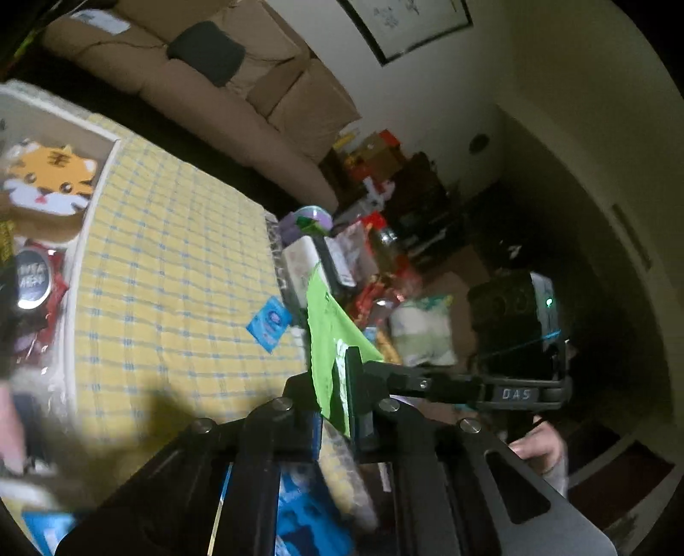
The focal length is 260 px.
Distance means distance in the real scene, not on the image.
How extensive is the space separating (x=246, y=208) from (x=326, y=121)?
4.009ft

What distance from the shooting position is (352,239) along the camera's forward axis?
27.23 inches

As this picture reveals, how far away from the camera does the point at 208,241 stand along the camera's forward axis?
44.0 centimetres

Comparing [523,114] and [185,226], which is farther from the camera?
[523,114]

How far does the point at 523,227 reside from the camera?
295.1cm

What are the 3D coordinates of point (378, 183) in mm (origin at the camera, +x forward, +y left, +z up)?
(2238, -385, 917)

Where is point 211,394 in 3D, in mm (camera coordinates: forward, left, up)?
(294, 164, -145)

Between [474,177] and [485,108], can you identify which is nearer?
[485,108]

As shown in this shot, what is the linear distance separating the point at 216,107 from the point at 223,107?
6.9cm

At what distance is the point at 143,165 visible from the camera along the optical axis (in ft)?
1.164

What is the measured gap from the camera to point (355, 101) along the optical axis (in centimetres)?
165.0

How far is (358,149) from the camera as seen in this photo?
6.696 ft

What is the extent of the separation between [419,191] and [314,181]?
4.727ft

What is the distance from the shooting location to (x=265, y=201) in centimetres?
122.2

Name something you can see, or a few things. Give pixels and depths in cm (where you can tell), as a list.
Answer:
- sofa (257, 99): 116.2 cm
- tiger toy (47, 180)

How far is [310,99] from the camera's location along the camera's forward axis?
4.242 feet

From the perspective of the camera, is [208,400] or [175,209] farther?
[175,209]

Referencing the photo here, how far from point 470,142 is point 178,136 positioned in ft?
9.555
